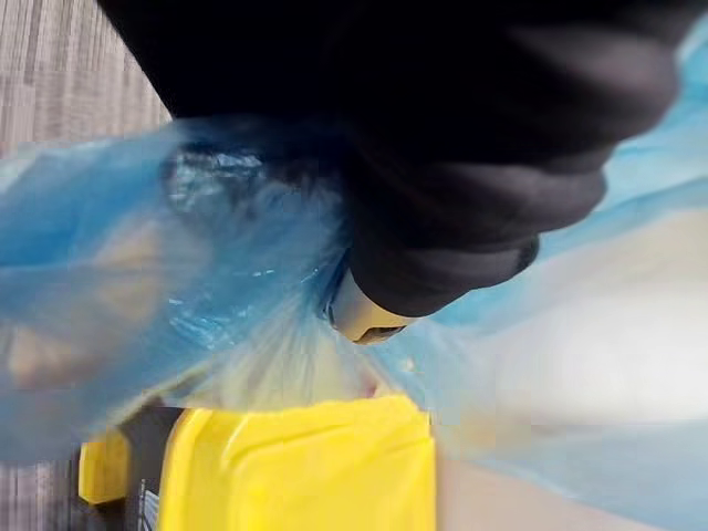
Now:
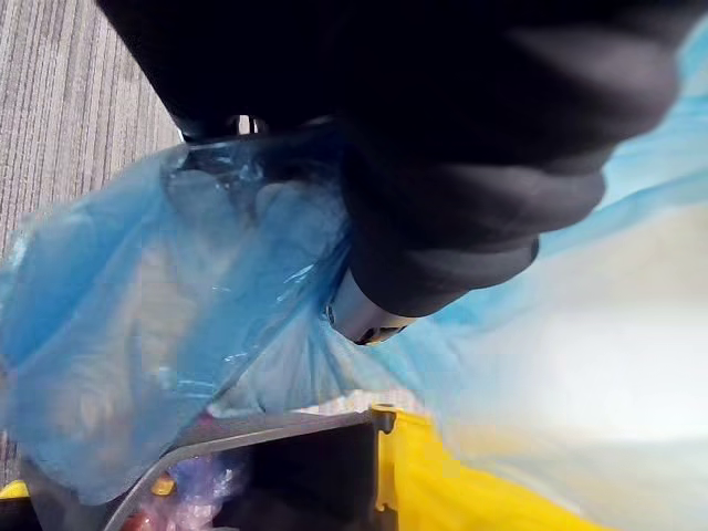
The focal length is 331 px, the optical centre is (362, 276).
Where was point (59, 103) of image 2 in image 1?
[120, 84]
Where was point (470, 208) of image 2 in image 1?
on the gripper
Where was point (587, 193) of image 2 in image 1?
on the gripper
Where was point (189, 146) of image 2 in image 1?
on the gripper
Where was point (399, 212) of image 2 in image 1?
on the gripper
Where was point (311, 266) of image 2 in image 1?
moved
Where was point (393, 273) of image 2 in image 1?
on the gripper
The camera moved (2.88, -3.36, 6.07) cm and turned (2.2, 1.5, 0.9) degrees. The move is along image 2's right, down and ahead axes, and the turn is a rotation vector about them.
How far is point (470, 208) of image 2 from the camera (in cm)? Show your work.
Match in image 1: it moves with the camera, so can't triangulate
Depth ≈ 5.9 cm
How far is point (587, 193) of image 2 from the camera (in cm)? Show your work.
Match in image 1: it moves with the camera, so can't triangulate
Depth ≈ 6.5 cm
